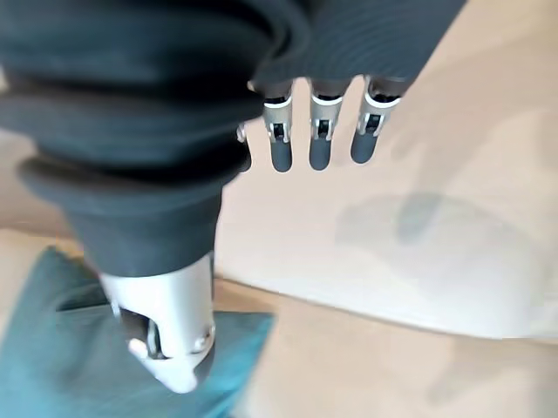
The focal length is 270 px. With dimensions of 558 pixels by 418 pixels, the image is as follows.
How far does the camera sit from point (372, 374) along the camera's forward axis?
28.0 cm

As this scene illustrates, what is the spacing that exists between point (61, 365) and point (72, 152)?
1.318 feet

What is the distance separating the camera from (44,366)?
0.34 m

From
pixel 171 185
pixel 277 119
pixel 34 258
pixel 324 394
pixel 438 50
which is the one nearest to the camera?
pixel 171 185

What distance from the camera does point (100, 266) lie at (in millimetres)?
65

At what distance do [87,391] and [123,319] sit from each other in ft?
1.10

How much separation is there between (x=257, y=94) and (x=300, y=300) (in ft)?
1.02

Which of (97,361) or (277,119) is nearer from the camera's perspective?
(277,119)

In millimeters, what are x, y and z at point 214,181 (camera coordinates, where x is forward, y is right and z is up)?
(61, -11, 9)

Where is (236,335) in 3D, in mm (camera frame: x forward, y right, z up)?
(345, -37, -142)

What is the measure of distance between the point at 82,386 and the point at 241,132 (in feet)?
1.27

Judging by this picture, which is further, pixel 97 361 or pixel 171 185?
pixel 97 361

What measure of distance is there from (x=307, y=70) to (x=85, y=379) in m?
0.41

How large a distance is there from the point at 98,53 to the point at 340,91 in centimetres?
10.5

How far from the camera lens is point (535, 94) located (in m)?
0.17

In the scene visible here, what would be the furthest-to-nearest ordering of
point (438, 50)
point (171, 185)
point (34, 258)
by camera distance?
1. point (34, 258)
2. point (438, 50)
3. point (171, 185)

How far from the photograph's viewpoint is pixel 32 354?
343mm

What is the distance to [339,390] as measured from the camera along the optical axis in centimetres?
29.5

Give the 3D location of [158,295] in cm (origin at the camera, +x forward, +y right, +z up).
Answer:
(6.6, -2.6, -1.8)

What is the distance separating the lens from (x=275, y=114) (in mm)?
134

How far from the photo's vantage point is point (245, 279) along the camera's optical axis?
358 millimetres

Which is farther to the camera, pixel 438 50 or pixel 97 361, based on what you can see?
pixel 97 361

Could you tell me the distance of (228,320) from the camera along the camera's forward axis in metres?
0.36
